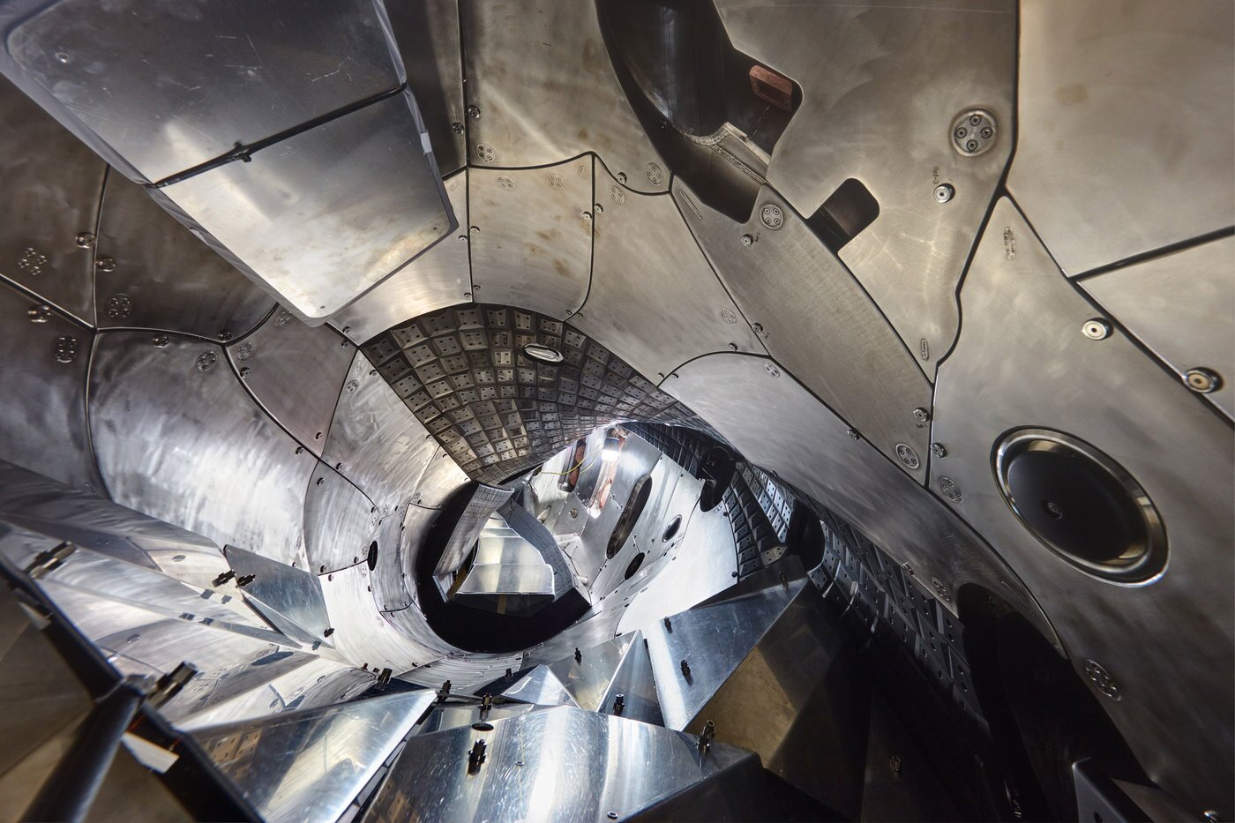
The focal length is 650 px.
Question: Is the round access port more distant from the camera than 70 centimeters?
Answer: Yep

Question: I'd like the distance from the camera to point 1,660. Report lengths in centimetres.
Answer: Point 1,660 sits about 75.6 centimeters away.

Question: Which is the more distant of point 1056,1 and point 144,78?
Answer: Point 144,78 is further.

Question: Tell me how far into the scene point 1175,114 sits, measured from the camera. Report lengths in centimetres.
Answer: 69.0 centimeters or so.

